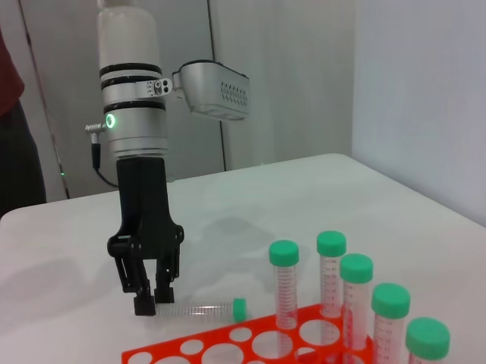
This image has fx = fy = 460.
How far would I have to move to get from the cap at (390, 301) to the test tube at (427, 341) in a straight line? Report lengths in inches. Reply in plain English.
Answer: The direct distance between the cap at (390, 301) and the test tube at (427, 341) works out to 1.3 in.
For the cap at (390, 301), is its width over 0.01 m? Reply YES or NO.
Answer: YES
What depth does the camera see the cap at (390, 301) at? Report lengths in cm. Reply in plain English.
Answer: Along the camera's viewing axis, the cap at (390, 301) is 26.0 cm out.
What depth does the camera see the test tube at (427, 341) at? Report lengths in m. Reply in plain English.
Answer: Measured from the camera, the test tube at (427, 341) is 0.231 m away.
